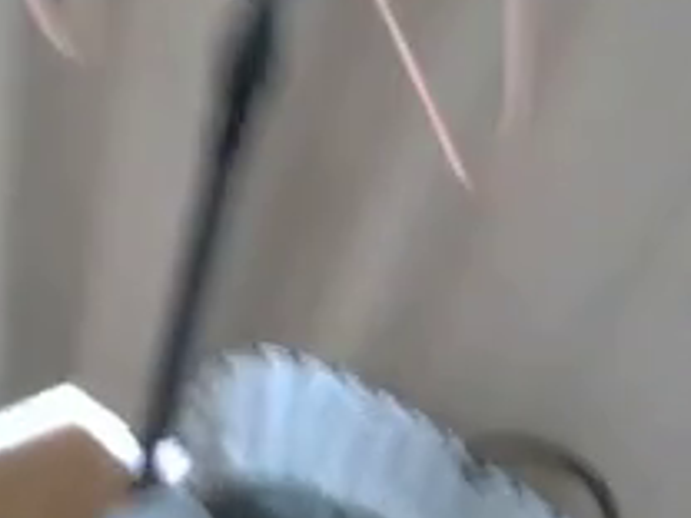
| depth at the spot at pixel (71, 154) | 102.2 cm |
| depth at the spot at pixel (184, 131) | 99.9 cm |
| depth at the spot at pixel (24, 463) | 119.5 cm |
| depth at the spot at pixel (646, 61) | 97.1 cm |
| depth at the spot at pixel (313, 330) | 118.4 cm |
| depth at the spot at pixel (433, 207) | 107.4 cm |
